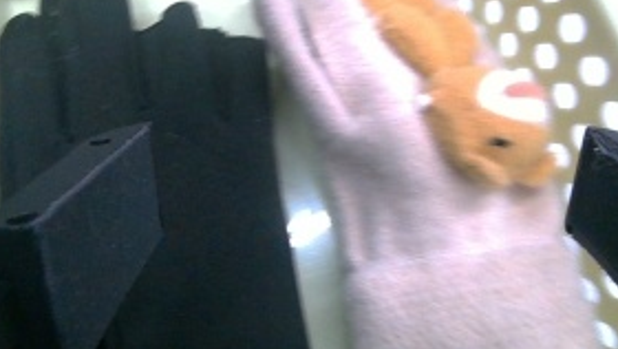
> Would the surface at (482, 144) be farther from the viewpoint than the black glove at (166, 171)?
No
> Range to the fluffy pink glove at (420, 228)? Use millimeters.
Its depth is about 148 mm.
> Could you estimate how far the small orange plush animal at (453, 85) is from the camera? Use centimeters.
It's about 14.6 cm away.
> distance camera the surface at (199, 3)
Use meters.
The depth is 0.216 m.
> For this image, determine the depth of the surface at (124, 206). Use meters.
I'd estimate 0.089 m.
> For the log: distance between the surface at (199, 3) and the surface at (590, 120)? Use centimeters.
16.6 cm
